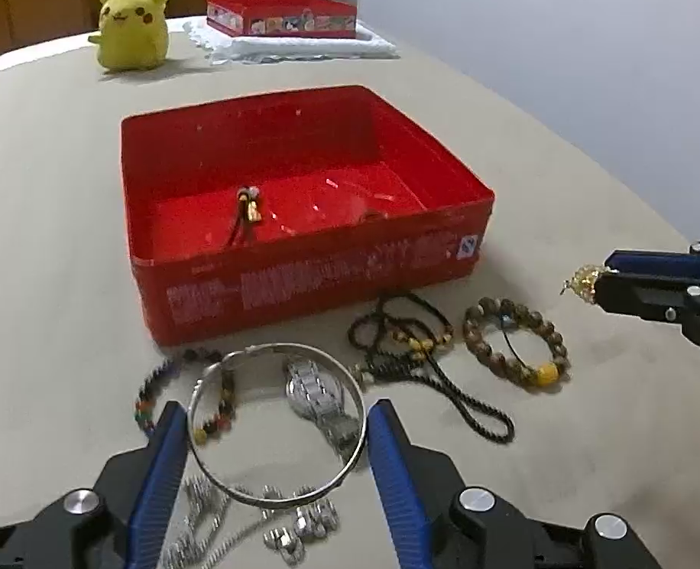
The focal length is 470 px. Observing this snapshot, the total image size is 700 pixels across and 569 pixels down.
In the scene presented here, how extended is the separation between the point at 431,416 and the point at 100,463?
0.187 m

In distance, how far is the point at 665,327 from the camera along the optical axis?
34.1 cm

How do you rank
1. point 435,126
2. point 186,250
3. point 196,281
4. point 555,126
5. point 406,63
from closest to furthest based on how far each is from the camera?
point 196,281, point 186,250, point 435,126, point 406,63, point 555,126

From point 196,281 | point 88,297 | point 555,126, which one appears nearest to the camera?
point 196,281

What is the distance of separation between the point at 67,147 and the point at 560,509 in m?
0.589

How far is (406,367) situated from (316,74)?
1.876ft

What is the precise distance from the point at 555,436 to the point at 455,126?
445 millimetres

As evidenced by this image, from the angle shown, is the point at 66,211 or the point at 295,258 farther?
the point at 66,211

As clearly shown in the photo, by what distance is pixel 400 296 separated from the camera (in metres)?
0.334

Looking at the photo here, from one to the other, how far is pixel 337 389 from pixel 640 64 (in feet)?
3.790

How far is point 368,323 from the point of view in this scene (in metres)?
0.312

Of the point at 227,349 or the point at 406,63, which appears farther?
the point at 406,63

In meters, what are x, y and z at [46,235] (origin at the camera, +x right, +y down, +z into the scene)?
(-0.263, -0.045, 0.347)

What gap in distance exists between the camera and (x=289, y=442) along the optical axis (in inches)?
9.50

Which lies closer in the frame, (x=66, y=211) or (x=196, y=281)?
(x=196, y=281)

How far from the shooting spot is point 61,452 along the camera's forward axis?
0.695ft

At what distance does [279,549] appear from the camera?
0.195 m

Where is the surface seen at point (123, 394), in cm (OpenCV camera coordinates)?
(-13.2, 6.5, 24.8)

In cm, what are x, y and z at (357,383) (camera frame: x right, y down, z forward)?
(0.5, 5.8, 27.2)

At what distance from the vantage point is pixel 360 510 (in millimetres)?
216

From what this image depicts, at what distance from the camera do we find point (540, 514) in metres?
0.219

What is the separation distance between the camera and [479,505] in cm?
7.3
